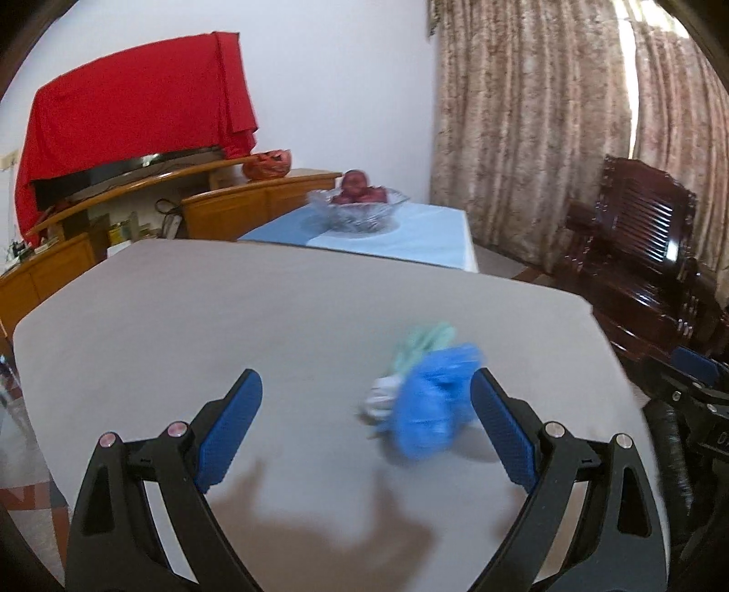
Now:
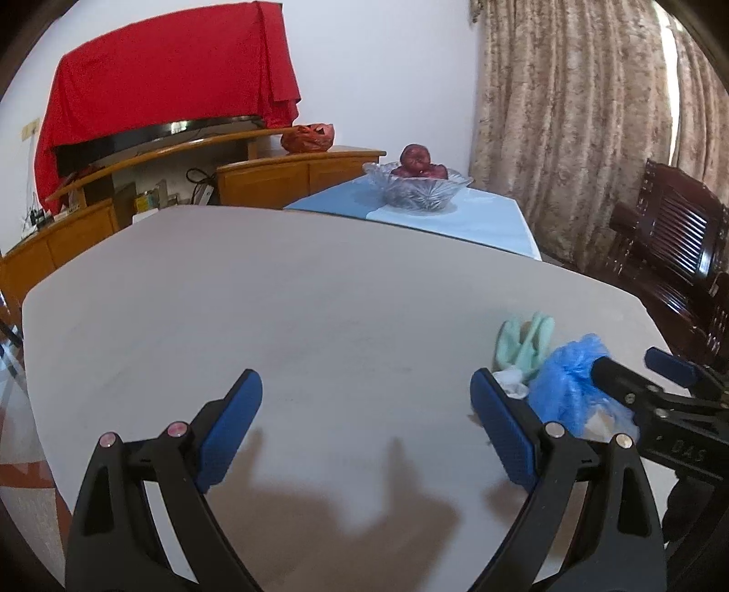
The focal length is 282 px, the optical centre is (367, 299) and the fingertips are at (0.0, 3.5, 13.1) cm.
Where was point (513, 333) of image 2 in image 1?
[409, 343]
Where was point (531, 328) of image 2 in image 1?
[426, 337]
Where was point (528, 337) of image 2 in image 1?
[421, 346]
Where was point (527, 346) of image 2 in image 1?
[420, 354]
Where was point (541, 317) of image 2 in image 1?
[441, 326]
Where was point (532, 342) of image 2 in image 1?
[426, 350]
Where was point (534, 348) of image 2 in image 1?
[425, 356]
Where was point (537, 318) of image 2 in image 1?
[435, 329]
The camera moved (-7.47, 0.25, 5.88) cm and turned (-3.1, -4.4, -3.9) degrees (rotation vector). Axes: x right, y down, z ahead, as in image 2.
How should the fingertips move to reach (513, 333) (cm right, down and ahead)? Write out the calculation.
In image 1: (409, 343)
Lens distortion: too large to triangulate
Estimated depth: about 25.6 cm
Right of the camera: about 14.8 cm
Down from the camera: about 3.5 cm
Offset = (right, down, depth) - fingertips = (14.8, 3.5, 25.6) - (0.0, 3.5, 13.1) = (14.8, 0.0, 12.5) cm
Would closing now pinch that exact spot? no
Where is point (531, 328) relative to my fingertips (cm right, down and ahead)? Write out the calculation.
In image 1: (426, 337)
Lens distortion: too large to triangulate
Estimated depth: about 24.3 cm
Right of the camera: about 16.1 cm
Down from the camera: about 2.8 cm
Offset = (right, down, depth) - fingertips = (16.1, 2.8, 24.3) - (0.0, 3.5, 13.1) = (16.1, -0.7, 11.2) cm
Would closing now pinch that exact spot? no
